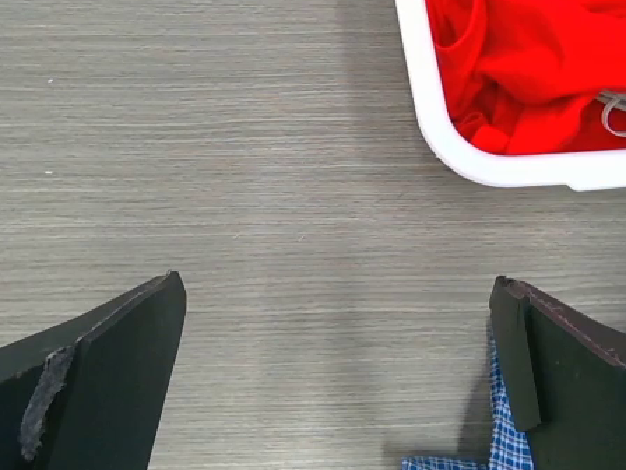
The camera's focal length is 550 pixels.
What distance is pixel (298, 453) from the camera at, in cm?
Around 30.3 centimeters.
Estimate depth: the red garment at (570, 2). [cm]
Close to 23.4 centimeters.
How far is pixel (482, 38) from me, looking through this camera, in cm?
Pixel (482, 38) sits about 26.6 centimeters away.
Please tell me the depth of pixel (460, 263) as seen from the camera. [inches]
Pixel (460, 263) sits about 12.8 inches away.
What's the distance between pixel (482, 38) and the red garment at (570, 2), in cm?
4.5 centimeters
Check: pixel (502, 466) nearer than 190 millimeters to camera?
no
